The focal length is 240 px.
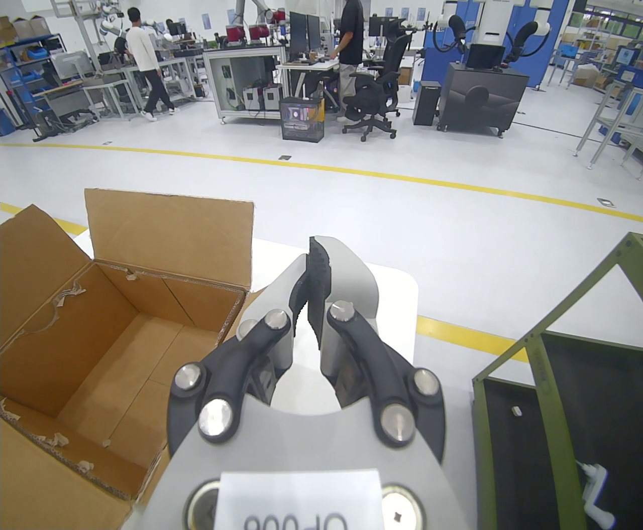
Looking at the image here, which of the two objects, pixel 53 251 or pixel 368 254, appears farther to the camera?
pixel 368 254

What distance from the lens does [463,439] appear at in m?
0.795

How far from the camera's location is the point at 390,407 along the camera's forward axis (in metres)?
0.064

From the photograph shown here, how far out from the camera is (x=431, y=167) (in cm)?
224.0

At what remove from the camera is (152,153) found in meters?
2.760

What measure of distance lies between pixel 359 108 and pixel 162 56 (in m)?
3.934

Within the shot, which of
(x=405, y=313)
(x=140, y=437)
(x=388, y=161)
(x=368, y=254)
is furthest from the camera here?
(x=388, y=161)

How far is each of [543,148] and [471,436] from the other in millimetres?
3338

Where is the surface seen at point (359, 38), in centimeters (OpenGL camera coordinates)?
(55.4, 253.7, -262.8)

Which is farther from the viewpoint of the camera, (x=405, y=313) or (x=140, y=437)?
(x=405, y=313)

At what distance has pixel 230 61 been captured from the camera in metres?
2.940

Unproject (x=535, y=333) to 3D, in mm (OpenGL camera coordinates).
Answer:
(577, -193, -578)

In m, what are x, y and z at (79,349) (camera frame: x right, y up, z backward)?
(-0.405, -0.159, -0.400)

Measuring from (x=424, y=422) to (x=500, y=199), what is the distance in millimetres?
2367

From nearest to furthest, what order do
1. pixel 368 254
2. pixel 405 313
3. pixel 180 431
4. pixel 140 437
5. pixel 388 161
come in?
1. pixel 180 431
2. pixel 140 437
3. pixel 405 313
4. pixel 368 254
5. pixel 388 161

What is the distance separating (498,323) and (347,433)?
137.8 centimetres

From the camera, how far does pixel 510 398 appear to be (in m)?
0.773

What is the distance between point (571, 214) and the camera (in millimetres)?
1681

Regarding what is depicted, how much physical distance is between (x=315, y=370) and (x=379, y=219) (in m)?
1.444

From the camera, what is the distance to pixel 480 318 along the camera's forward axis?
1.118m

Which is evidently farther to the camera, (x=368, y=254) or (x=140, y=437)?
(x=368, y=254)

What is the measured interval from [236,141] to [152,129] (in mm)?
1581

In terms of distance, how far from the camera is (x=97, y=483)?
200 mm
